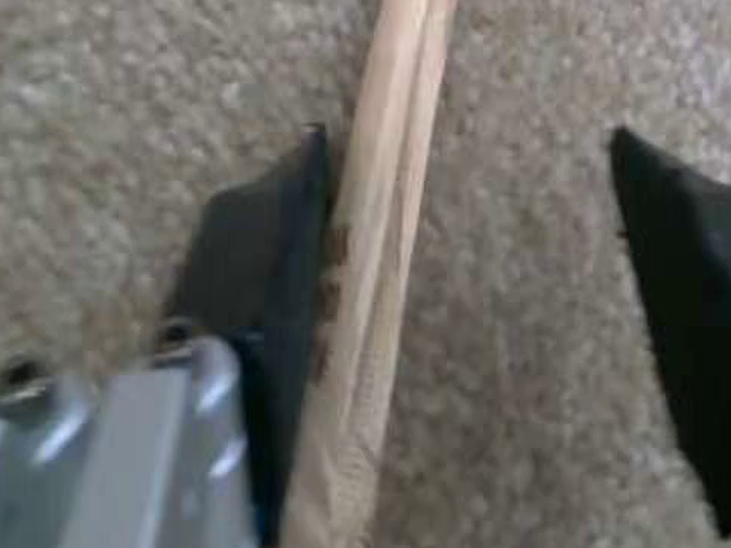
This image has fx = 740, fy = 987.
The image puts the wooden stick at pixel (411, 102) at a depth of 0.131 m.
Going straight from pixel (666, 491) to the wooden stick at pixel (411, 102) covers 0.069 m.
Seen from the camera, pixel (666, 491) lies at a depth of 0.129 m.
Pixel (406, 17) lies at a distance from pixel (452, 447) of about 0.059 m.
Pixel (617, 175) and pixel (397, 239) are 0.038 m apart.
The camera sees pixel (617, 175) at a depth of 0.120 m.
